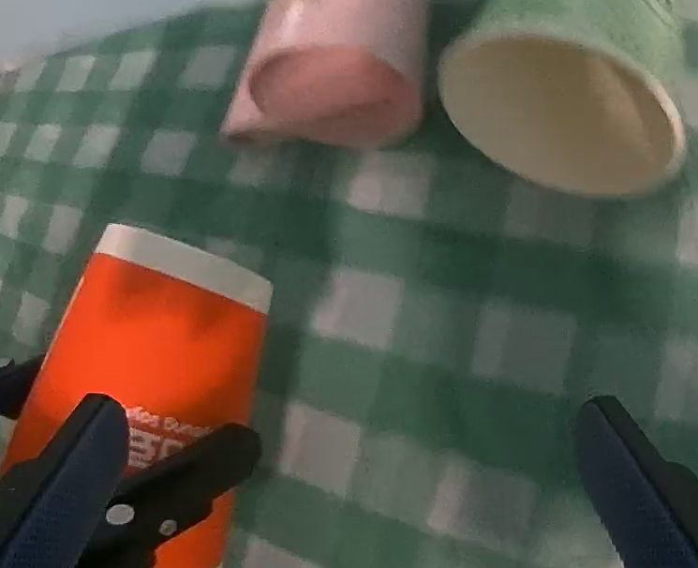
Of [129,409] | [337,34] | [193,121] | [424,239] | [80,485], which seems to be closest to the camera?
[80,485]

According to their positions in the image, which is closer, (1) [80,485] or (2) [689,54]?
(1) [80,485]

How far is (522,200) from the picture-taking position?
220 millimetres

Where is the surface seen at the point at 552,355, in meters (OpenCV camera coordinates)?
(0.073, 0.026, 0.199)

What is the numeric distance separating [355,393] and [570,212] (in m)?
0.109

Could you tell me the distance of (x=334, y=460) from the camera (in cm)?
22.1

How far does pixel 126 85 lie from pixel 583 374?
0.322m

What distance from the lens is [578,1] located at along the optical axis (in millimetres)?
146

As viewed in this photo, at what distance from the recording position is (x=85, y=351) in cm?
14.2

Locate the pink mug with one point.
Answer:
(347, 50)

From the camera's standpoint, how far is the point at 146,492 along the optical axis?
12.5cm

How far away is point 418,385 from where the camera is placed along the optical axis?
0.711 feet

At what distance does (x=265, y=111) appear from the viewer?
24.4 cm

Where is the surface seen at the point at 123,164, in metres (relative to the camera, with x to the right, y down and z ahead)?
(-0.135, -0.070, 0.323)

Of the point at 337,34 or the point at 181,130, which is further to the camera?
the point at 181,130

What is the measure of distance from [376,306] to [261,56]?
4.26 inches

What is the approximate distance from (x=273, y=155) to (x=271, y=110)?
3.4 cm

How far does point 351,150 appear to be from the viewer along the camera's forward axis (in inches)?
10.19
